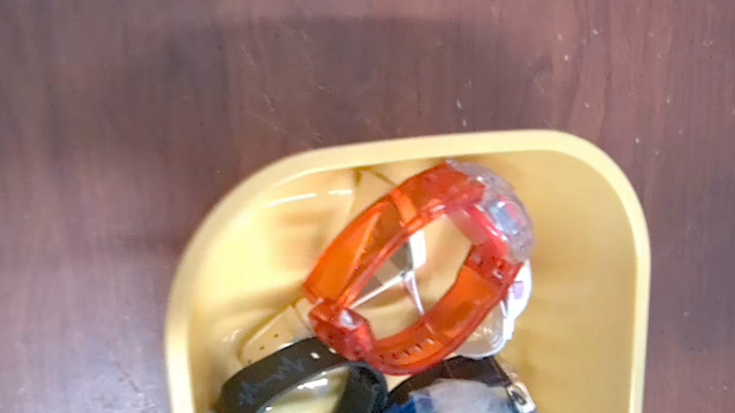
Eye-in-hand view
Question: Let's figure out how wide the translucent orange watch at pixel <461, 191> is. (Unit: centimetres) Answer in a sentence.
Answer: For the translucent orange watch at pixel <461, 191>, the width is 8 centimetres.

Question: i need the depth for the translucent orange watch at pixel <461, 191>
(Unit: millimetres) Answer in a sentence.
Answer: Relative to the camera, the translucent orange watch at pixel <461, 191> sits at a depth of 182 millimetres.

